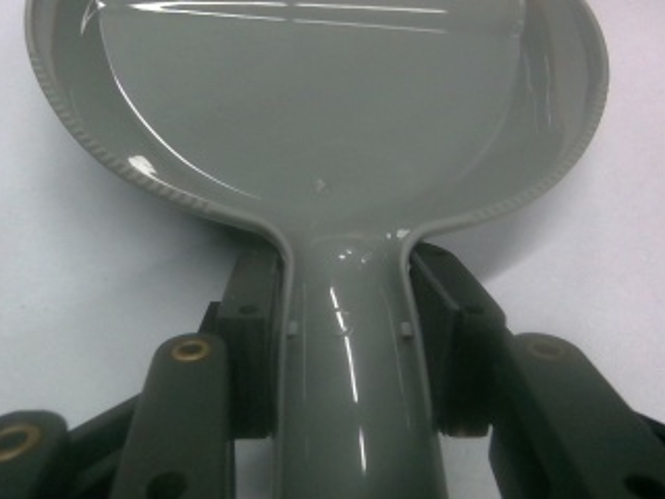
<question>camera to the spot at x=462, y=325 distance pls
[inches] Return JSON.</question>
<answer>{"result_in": 3.0}</answer>
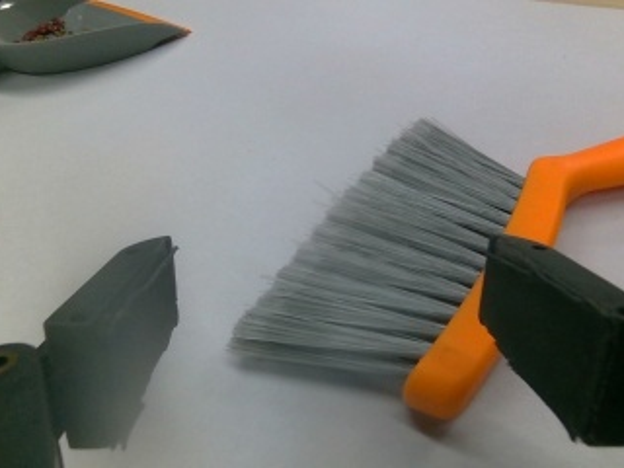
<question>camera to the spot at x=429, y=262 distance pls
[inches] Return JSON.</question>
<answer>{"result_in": 6.6}</answer>
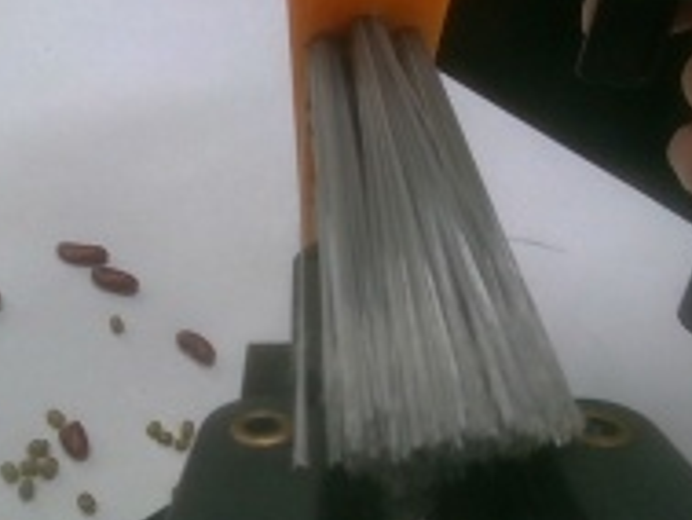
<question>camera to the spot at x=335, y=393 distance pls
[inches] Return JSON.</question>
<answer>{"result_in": 2.9}</answer>
